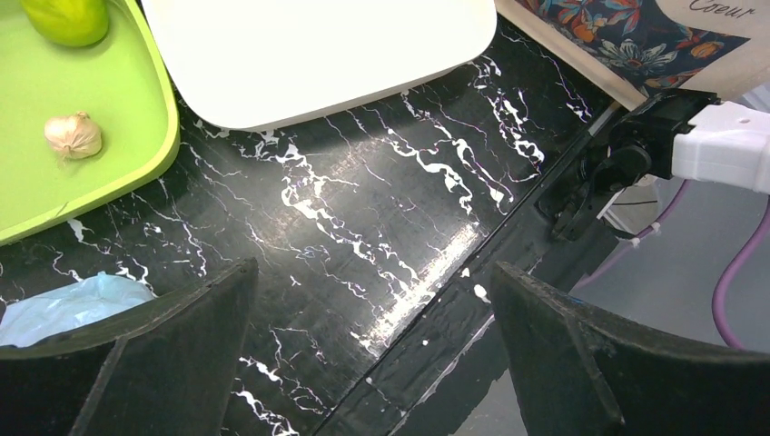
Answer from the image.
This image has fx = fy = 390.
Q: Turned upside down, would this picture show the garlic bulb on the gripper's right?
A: Yes
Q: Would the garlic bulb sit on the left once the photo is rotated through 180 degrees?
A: No
